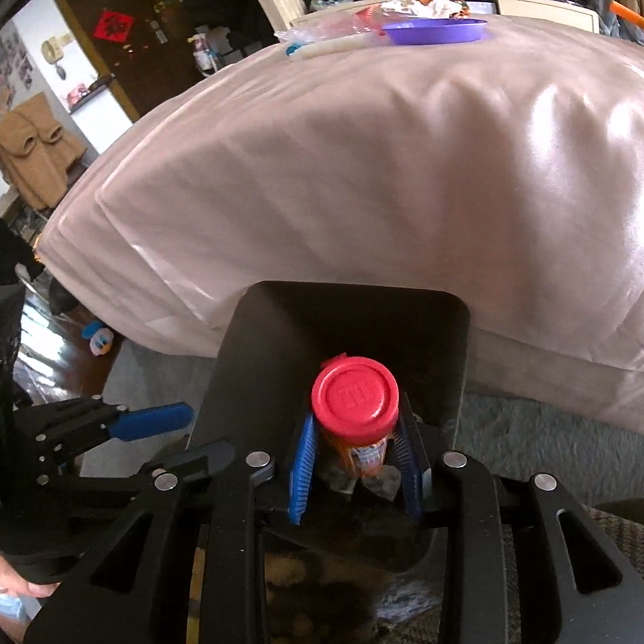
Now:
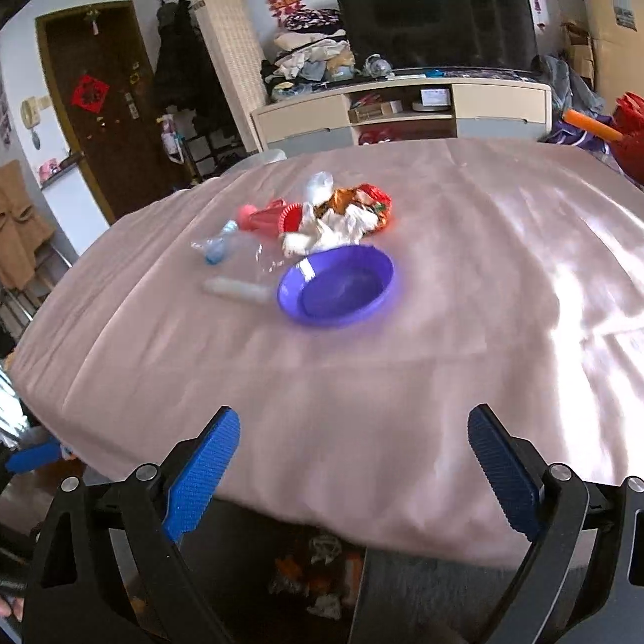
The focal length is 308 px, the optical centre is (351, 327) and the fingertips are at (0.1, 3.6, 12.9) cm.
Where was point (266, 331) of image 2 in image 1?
[368, 50]
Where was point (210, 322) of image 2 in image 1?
[300, 66]
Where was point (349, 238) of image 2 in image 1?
[439, 15]
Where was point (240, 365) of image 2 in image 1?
[343, 62]
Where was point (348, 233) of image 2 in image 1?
[437, 13]
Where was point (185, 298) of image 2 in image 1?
[267, 70]
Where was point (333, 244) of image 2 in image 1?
[427, 15]
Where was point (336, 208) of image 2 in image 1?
[422, 2]
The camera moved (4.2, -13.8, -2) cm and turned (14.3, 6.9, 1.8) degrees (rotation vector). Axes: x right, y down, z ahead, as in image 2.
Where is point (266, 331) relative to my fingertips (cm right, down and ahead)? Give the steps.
Same point in image 1: (368, 50)
Lens distortion: too large to triangulate
Depth by eye ~ 19.2 cm
Right of the camera = (x - centre x) * depth / focal length = (266 - 351) * 19.2 / 308 = -5.3 cm
Down from the camera = (y - centre y) * depth / focal length = (331 - 327) * 19.2 / 308 = 0.2 cm
From the fingertips = (right, down, depth) - fingertips = (-5.3, 0.2, 19.2) - (0.1, 3.6, 12.9) = (-5.4, -3.4, 6.3) cm
Between the fingers? no
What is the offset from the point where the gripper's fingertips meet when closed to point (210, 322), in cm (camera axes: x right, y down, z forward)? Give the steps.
Same point in image 1: (300, 66)
Lens distortion: too large to triangulate
Depth by eye ~ 21.3 cm
Right of the camera ~ -10.6 cm
Down from the camera ~ -0.4 cm
From the fingertips = (right, down, depth) - fingertips = (-10.6, -0.4, 21.3) - (0.1, 3.6, 12.9) = (-10.7, -4.0, 8.4) cm
Between the fingers? no
